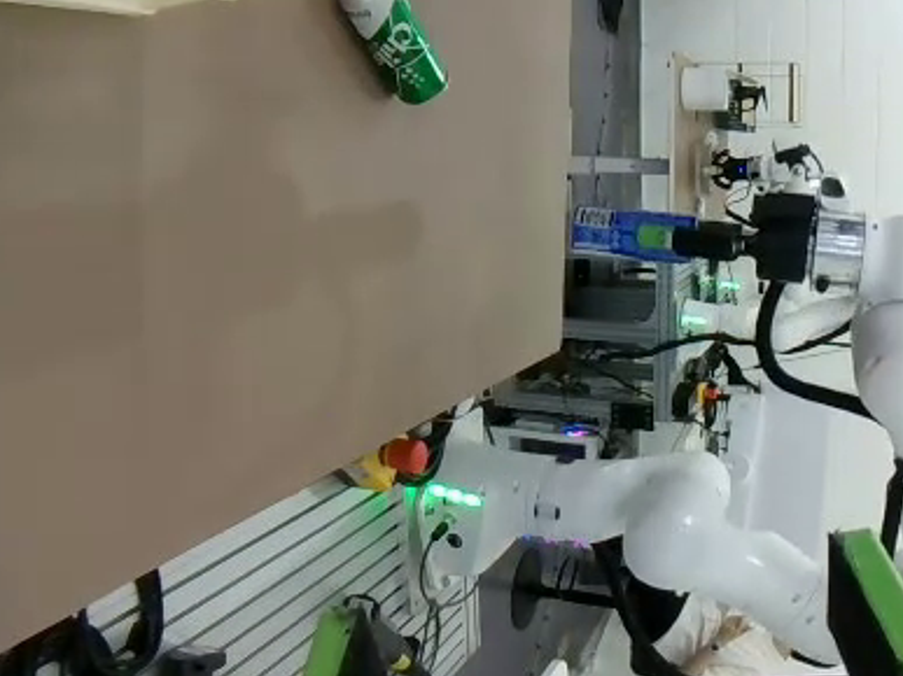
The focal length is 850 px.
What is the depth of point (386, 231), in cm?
76.5
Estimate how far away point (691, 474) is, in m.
1.029
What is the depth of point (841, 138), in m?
4.067
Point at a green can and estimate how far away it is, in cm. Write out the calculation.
Pixel: (393, 38)
Endpoints: (368, 52), (420, 26)
Apparent size = √((420 − 368)² + (52 − 26)²) = 58 px
Real size ≈ 5.0 cm
Distance from the camera = focal length × real size ÷ apparent size = 850 × 5.0 ÷ 58 = 73.3 cm
